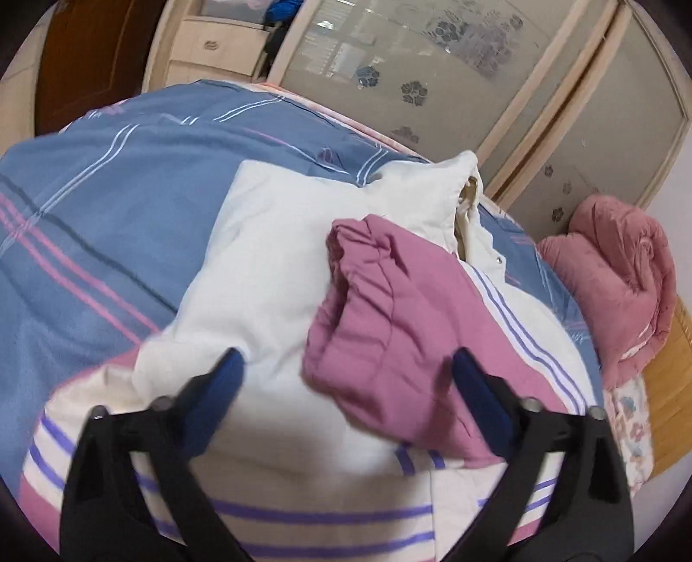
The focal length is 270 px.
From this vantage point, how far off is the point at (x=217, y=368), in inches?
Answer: 3.6 inches
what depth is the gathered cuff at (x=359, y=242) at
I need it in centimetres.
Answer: 15.7 centimetres
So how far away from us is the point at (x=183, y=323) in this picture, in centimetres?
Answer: 11.6 centimetres
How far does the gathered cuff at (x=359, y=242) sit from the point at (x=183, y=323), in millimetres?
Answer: 109 millimetres
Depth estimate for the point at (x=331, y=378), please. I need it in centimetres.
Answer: 11.4 centimetres
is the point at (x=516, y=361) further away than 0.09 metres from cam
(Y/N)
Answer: Y
